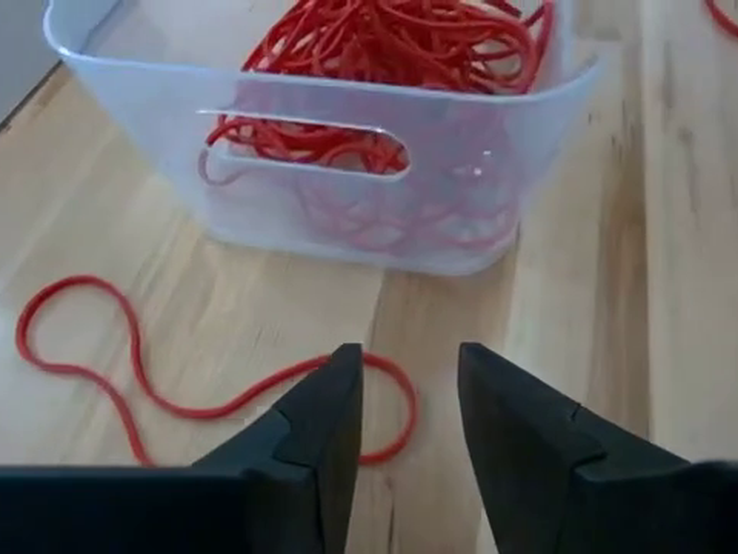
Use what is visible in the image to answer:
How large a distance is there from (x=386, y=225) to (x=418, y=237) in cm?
1.2

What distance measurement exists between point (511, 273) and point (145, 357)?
126mm

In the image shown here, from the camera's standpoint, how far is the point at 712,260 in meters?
0.17

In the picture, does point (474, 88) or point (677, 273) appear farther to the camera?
point (474, 88)

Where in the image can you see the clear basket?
[335, 216]

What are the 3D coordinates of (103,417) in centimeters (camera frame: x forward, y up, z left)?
(15.3, -4.4, 8.2)

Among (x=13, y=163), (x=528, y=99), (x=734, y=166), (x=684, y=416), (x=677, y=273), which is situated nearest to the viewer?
(x=528, y=99)

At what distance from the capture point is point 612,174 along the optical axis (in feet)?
0.64

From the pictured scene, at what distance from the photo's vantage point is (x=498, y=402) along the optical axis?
0.08 meters

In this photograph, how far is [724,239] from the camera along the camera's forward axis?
175mm

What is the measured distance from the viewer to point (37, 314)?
174 mm

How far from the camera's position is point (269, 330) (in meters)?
0.17

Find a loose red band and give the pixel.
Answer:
(145,382)

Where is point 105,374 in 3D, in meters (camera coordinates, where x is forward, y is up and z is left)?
(0.160, -0.032, 0.085)

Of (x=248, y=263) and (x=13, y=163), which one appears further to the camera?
(x=13, y=163)

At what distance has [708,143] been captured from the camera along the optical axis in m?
0.20

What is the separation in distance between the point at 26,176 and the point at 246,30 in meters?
0.13

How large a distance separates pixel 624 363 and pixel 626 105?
4.79 inches

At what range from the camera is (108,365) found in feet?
0.53
